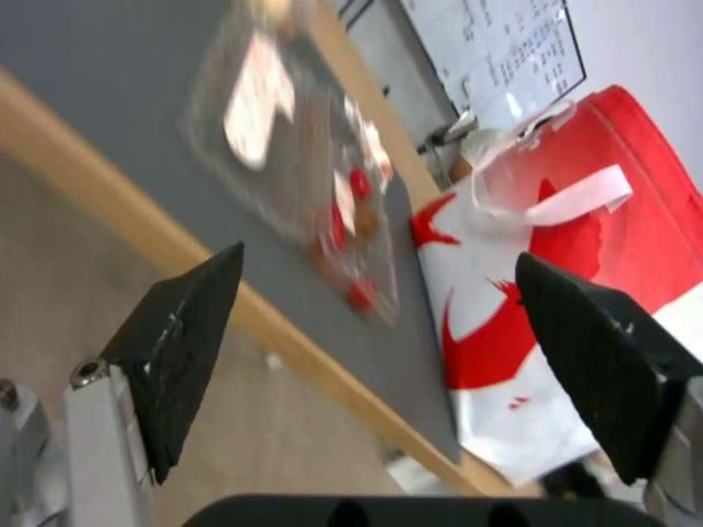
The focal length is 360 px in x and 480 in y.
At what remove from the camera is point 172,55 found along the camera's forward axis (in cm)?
23.9

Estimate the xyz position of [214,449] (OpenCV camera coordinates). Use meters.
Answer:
(-0.378, 0.384, 0.993)

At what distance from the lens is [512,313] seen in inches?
15.12

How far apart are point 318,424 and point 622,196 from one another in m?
1.24

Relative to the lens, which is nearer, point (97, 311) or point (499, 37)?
point (97, 311)

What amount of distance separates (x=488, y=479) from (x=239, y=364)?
0.91 m

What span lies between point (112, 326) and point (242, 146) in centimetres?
83.1

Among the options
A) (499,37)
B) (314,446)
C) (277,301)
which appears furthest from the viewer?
(499,37)

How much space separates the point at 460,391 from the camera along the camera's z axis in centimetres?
41.2

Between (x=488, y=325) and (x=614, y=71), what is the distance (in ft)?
11.44

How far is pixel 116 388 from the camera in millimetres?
71

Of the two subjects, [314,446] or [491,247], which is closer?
[491,247]

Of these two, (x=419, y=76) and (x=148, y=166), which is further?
(x=419, y=76)

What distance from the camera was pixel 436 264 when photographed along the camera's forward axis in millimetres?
490

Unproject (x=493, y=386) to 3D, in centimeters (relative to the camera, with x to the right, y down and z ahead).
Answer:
(15.8, 9.9, 39.1)

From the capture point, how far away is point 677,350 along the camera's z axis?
3.02 inches

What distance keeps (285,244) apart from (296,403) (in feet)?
3.75

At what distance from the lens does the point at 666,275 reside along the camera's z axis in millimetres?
323

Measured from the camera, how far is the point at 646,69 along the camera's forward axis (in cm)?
289.9

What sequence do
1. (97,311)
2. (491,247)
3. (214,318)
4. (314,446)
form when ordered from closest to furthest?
(214,318), (491,247), (97,311), (314,446)

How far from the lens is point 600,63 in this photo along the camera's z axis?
2910 millimetres

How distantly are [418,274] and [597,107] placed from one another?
0.833 ft

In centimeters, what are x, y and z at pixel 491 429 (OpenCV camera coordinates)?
(15.9, 13.7, 40.0)
